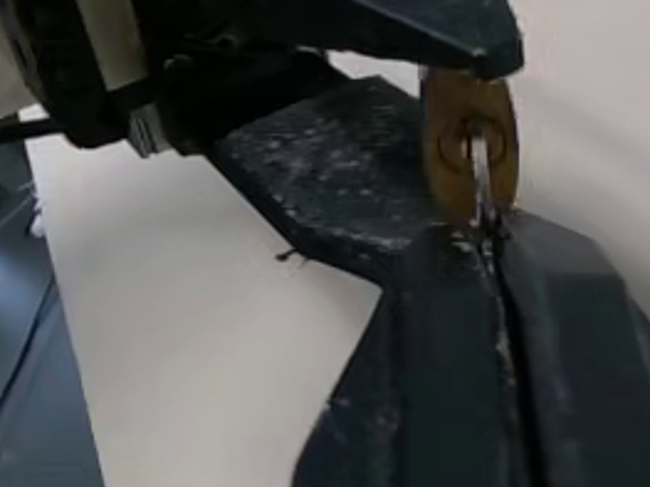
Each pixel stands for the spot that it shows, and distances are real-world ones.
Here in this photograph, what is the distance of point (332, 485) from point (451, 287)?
0.065 feet

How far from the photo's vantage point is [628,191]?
227mm

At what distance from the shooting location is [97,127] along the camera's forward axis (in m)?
0.157

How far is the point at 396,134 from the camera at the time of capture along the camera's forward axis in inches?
5.76

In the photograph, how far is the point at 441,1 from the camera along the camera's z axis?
102mm

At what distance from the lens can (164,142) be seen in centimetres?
16.4

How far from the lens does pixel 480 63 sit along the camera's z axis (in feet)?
0.314

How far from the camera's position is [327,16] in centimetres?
10.6

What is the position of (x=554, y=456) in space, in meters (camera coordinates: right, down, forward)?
(0.015, 0.014, 0.064)

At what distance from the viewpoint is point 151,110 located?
16.0 centimetres

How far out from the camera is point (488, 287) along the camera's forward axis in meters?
0.078

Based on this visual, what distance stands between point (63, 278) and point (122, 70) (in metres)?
0.164

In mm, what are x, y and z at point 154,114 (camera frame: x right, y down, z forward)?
(-28, -21, 161)

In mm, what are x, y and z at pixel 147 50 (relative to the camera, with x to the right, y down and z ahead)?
(-28, -30, 152)

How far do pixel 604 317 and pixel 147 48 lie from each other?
0.100m

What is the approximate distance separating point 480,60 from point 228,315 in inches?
6.76

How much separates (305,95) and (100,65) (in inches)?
1.36
